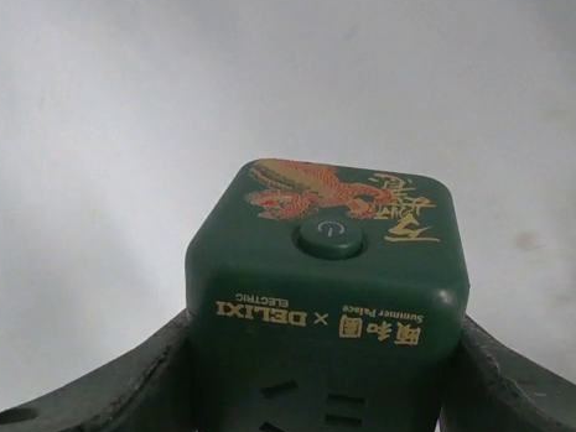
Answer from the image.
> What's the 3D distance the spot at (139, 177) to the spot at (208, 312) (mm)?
229 mm
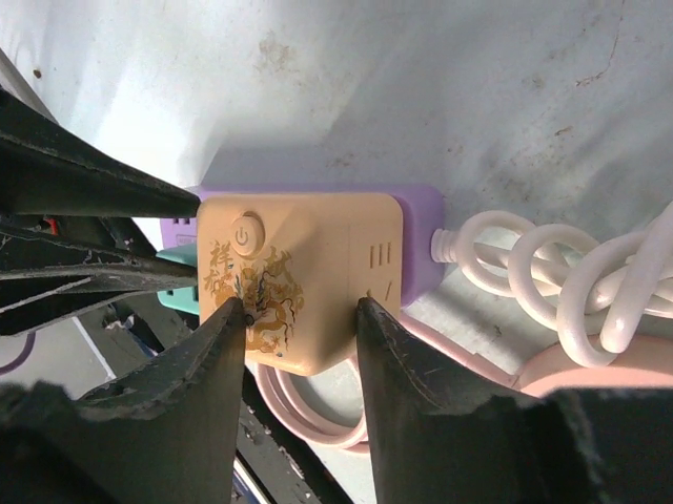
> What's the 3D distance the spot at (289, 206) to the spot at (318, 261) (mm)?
19 mm
